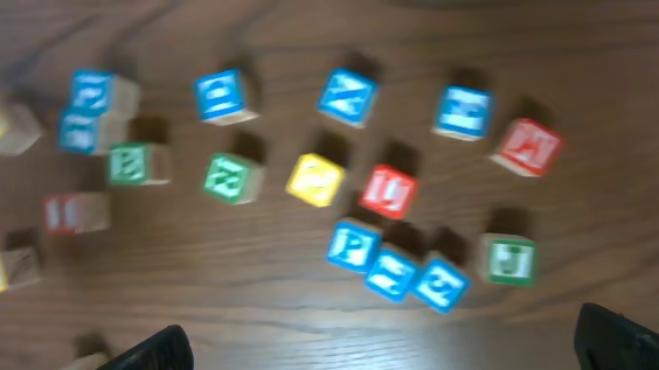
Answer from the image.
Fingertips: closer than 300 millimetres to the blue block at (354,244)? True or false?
True.
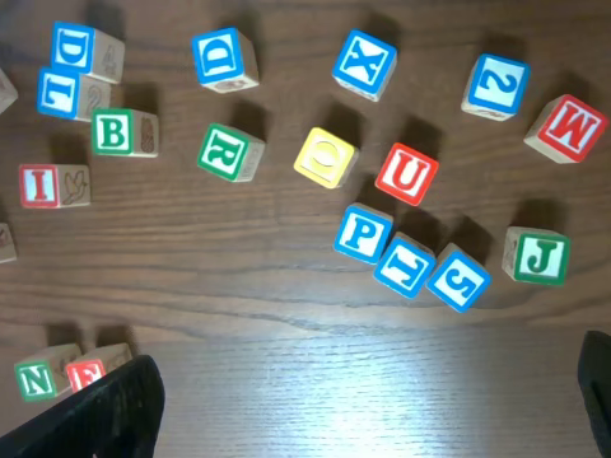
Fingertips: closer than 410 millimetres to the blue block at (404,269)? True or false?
True.
